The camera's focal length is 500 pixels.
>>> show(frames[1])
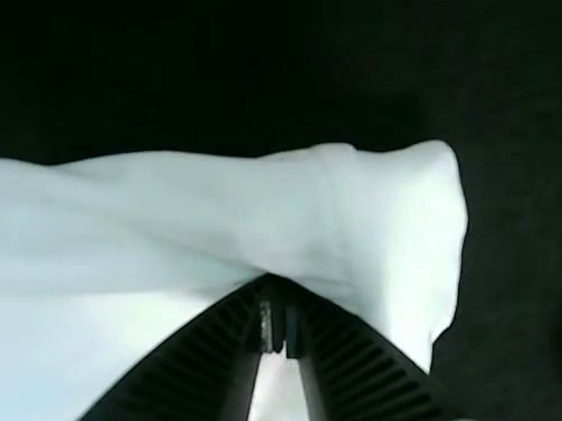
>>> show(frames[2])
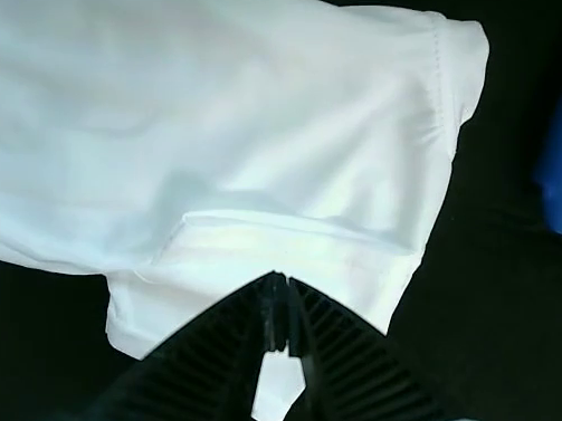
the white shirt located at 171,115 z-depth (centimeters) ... 23.3
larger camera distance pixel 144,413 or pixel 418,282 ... pixel 418,282
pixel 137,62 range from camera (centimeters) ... 23.4
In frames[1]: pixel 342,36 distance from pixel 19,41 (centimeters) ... 6.8
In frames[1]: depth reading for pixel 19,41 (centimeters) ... 11.1
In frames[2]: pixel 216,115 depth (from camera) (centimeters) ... 23.4
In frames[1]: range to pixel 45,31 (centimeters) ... 10.9
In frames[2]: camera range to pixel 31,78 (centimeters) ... 23.3
